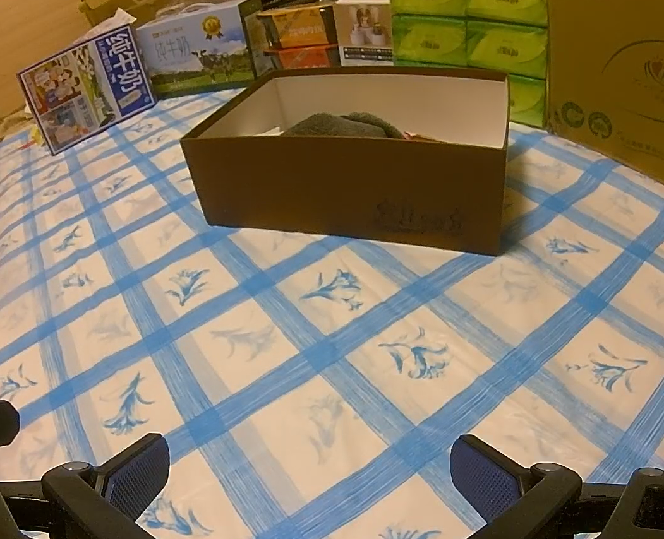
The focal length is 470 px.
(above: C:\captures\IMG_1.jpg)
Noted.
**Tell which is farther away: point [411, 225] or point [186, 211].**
point [186, 211]

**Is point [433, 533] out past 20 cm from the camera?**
yes

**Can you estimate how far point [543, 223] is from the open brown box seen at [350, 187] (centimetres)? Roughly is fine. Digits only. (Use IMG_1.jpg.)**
22

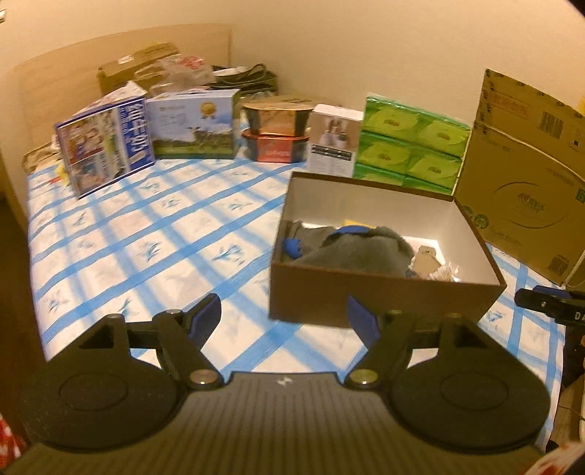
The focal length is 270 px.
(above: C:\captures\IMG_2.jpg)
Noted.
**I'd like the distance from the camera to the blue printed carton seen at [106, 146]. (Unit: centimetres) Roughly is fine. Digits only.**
62

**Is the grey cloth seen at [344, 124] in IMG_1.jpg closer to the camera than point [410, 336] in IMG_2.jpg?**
no

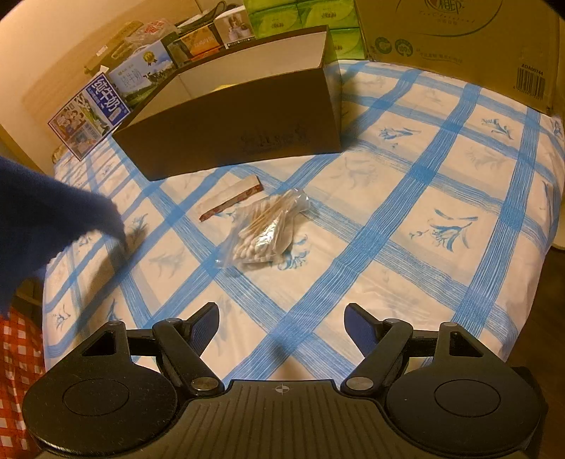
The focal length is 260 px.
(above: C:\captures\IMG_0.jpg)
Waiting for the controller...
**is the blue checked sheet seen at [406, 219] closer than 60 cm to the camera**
yes

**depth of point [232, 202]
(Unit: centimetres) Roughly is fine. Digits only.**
32

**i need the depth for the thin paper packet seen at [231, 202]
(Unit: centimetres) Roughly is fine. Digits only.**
32

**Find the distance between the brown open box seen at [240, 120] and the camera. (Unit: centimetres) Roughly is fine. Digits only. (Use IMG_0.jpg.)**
30

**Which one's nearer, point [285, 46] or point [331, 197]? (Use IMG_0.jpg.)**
point [331, 197]

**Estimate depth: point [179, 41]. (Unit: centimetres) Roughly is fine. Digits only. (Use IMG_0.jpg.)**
62

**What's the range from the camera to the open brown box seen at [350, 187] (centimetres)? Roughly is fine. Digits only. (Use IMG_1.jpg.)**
46

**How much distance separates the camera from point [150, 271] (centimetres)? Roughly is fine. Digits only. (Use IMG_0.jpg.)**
31

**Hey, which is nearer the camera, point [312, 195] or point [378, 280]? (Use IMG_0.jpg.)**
point [378, 280]

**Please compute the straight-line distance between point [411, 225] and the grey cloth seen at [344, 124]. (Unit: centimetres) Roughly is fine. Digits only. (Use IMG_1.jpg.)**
14

